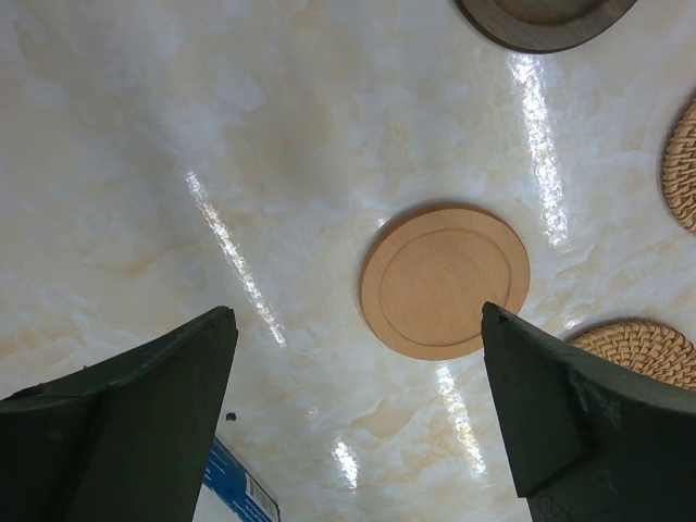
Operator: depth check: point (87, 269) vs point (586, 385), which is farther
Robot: Point (87, 269) is more distant.
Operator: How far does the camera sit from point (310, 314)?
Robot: 231 millimetres.
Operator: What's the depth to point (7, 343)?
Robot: Maybe 228 millimetres.
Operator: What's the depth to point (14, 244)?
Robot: It's 205 millimetres away.
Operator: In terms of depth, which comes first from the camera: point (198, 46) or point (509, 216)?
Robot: Point (198, 46) is closest.
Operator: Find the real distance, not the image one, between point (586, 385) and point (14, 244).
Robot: Just about 246 millimetres.
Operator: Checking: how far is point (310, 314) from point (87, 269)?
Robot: I'd say 115 millimetres.
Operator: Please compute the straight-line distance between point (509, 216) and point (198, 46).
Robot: My estimate is 162 millimetres.
